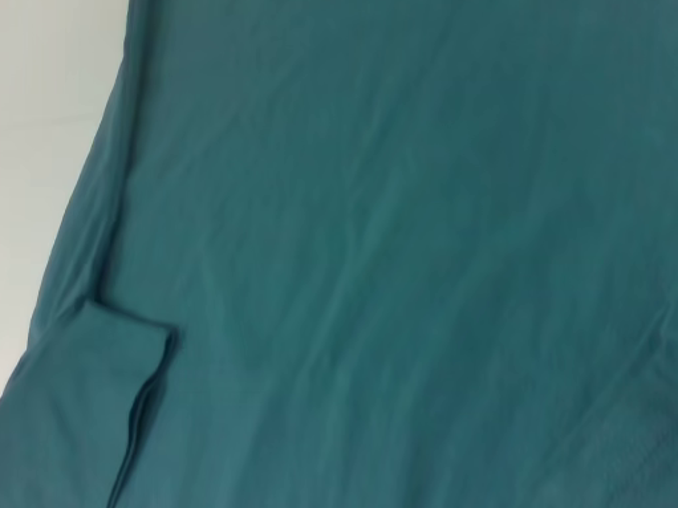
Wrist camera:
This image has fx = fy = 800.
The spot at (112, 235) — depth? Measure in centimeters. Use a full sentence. In camera coordinates, the spot at (112, 235) has a depth of 49.4 centimeters.
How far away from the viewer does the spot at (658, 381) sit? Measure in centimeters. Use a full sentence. From the lens, the spot at (658, 381) is about 27.3 centimeters away.
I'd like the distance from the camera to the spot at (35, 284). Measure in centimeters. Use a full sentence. The distance from the camera to the spot at (35, 284) is 52.5 centimeters.
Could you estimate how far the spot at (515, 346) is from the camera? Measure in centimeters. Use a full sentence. The z-distance from the camera to the spot at (515, 346) is 30.9 centimeters.
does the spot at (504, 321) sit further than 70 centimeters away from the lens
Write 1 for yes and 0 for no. 0
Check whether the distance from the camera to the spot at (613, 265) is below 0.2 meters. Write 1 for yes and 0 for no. 0
